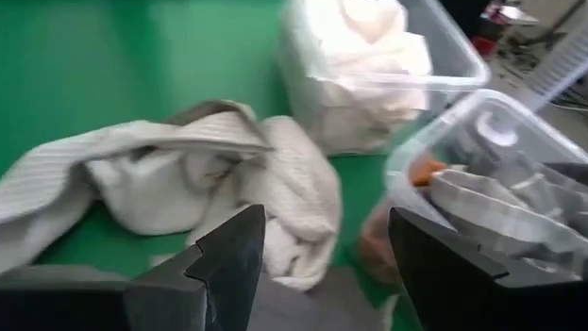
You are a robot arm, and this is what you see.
> How far back from the lens is the surface at (47, 236) (cm)?
That's 25.6 centimetres.
> Estimate depth: the surface at (527, 268). Use cm.
Close to 6.2 centimetres.
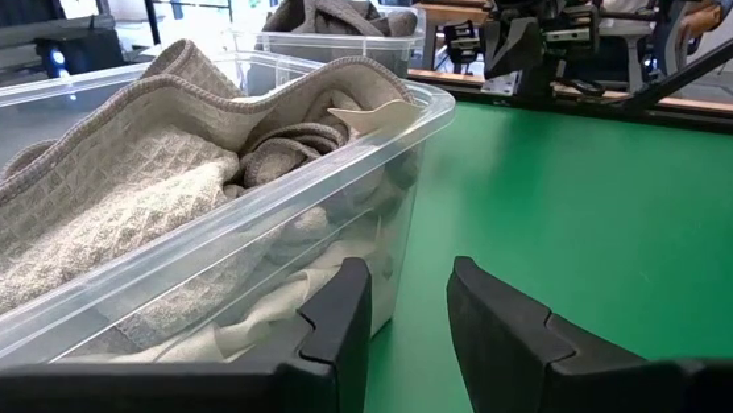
> How far back from the lens is the surface at (21, 210) (cm)?
That's 14.4 centimetres.
> Estimate depth: the surface at (24, 231). Use cm.
Close to 14.5 centimetres.
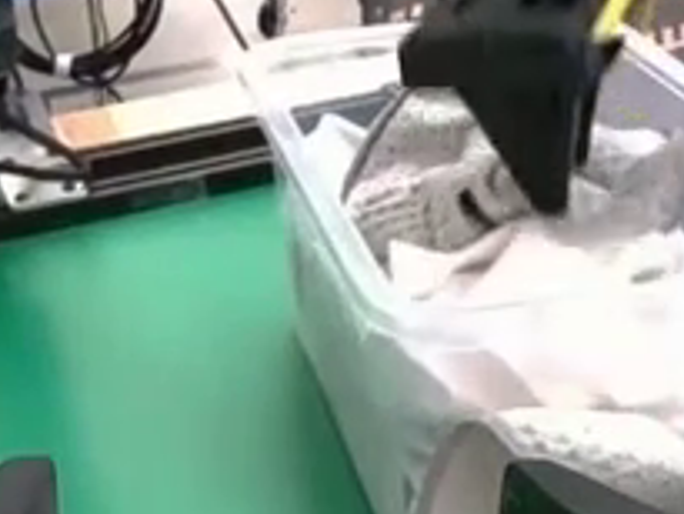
> How far back from the lens is the surface at (321, 68) (cm)?
That's 53.9 centimetres.
> Estimate depth: the surface at (278, 298). Use cm.
Close to 64.6 centimetres.
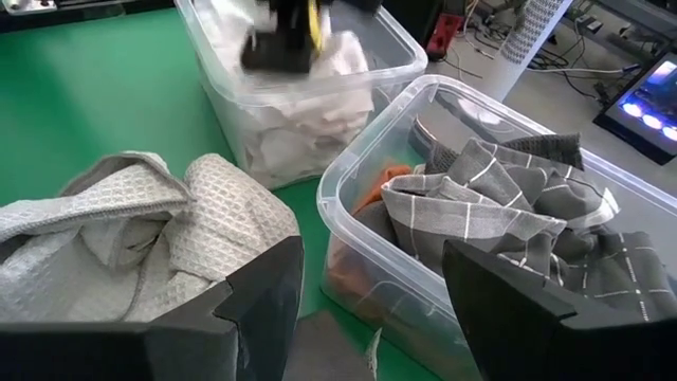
> How far back from the lens is the surface at (577, 175) (cm)?
That's 26.0 centimetres.
> Estimate depth: the surface at (549, 183). Use cm.
Close to 25.2 centimetres.
